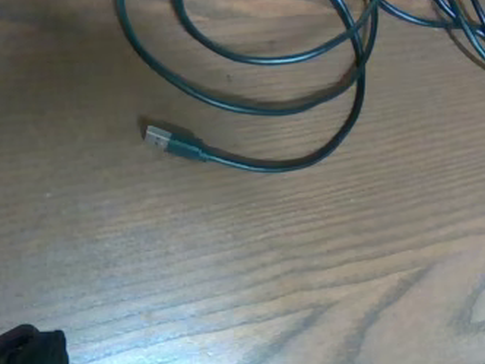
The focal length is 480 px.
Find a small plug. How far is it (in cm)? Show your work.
Location: (184, 146)
Edge pixels: (143, 135), (204, 150)
Apparent span = √((204 - 143)² + (150 - 135)²) = 63 px
True span ≈ 3.3 cm
Distance from the camera = focal length · true span / apparent span = 480 · 3.3 / 63 = 25.1 cm
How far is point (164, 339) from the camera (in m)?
0.243
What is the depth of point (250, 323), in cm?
26.3
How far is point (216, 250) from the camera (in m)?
0.261
